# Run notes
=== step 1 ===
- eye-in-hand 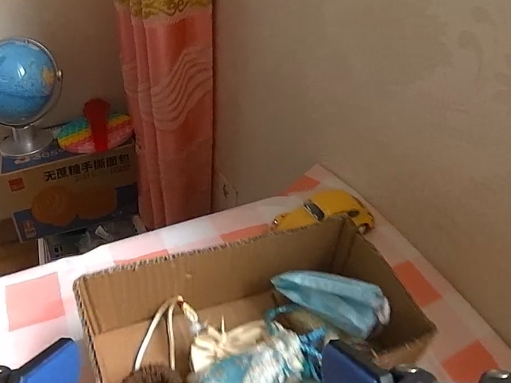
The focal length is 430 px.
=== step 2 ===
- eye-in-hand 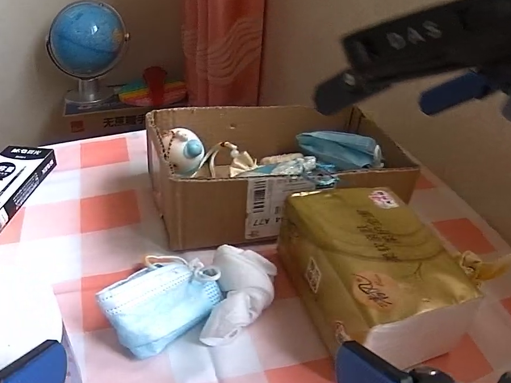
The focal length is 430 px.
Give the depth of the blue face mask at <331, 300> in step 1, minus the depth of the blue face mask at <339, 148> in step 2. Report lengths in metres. -0.085m
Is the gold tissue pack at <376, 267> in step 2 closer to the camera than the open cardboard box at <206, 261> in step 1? yes
